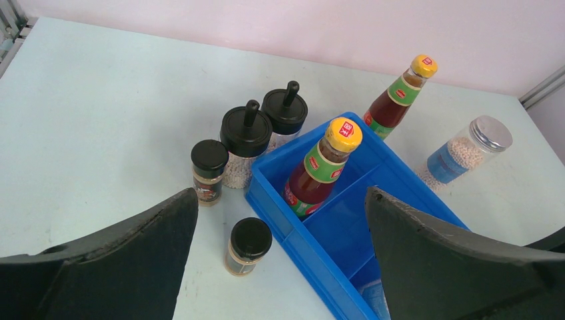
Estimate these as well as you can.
<question>Of the two, point column 444, row 139 and point column 32, row 175, which is closest to the camera?</question>
<answer>point column 32, row 175</answer>
<question>What's nearer the camera in this picture, point column 252, row 43 or point column 76, row 196?</question>
<answer>point column 76, row 196</answer>
<question>What is the depth value of point column 339, row 15?</question>
<answer>54.9cm</answer>
<question>Depth reading at point column 312, row 261?</question>
<answer>33.9cm</answer>
<question>Checking: how far is point column 252, row 43 from point column 76, row 196?</question>
<answer>41.4cm</answer>
<question>Give the depth of point column 410, row 175 relative to the camera.</question>
<answer>40.3cm</answer>
